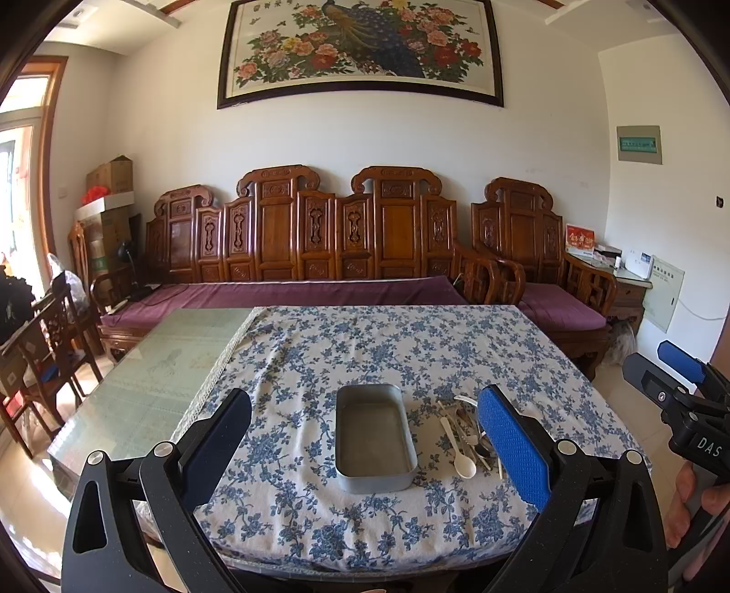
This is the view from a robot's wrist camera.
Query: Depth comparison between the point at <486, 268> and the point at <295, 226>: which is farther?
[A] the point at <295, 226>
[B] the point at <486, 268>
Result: A
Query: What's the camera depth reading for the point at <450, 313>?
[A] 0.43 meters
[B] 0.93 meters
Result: B
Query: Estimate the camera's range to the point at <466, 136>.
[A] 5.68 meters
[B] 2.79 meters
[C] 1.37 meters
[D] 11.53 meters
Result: C
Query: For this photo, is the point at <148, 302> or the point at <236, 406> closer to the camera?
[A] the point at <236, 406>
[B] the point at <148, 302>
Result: A
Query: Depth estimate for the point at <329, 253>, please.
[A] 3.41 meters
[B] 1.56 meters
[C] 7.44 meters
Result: B
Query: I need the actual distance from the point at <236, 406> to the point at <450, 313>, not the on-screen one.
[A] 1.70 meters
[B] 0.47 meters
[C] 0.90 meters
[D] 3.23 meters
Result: C
